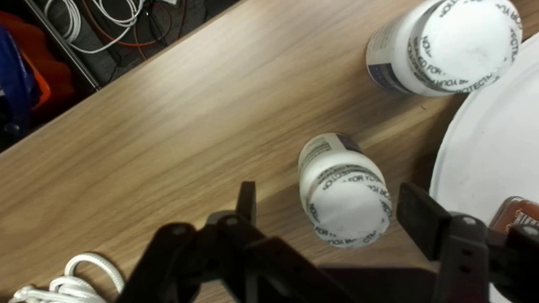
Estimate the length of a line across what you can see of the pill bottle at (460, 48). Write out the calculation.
Physical span ≈ 8.0 cm
Edge pixels: (367, 48), (519, 48)
Span in pixels = 519 - 367 = 152 px
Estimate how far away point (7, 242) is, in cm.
26.3
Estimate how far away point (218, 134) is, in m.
0.227
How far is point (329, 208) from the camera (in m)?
0.145
